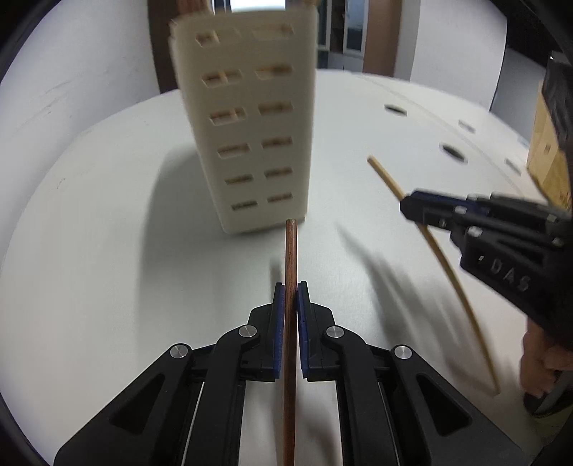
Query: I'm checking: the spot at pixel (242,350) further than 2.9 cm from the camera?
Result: Yes
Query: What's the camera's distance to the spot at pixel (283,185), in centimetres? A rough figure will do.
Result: I'd estimate 15 cm.
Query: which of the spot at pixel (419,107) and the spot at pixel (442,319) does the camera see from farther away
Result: Looks like the spot at pixel (419,107).
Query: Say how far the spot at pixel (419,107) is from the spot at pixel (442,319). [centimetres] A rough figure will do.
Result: My estimate is 59 cm.
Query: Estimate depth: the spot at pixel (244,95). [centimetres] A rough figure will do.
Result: 9 cm or so.
